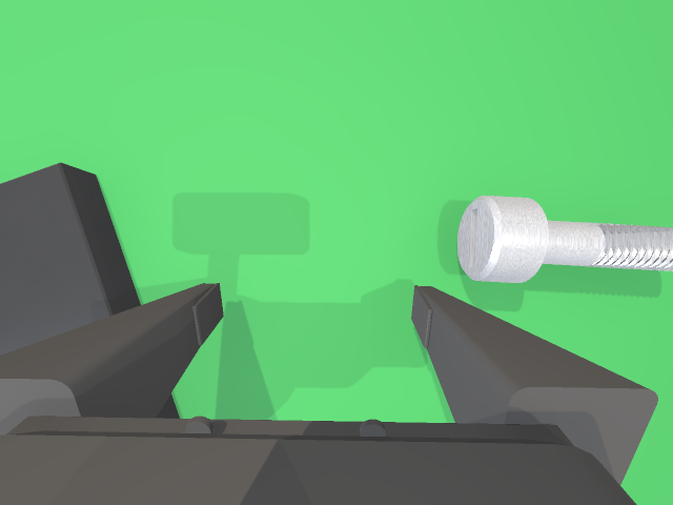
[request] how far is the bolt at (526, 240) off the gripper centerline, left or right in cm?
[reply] 8.2 cm to the right
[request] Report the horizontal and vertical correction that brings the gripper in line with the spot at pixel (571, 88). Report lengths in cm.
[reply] 13.1 cm to the right, 9.8 cm up
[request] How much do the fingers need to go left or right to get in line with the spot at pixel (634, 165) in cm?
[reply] 16.3 cm to the right
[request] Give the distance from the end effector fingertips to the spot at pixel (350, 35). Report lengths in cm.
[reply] approx. 13.8 cm
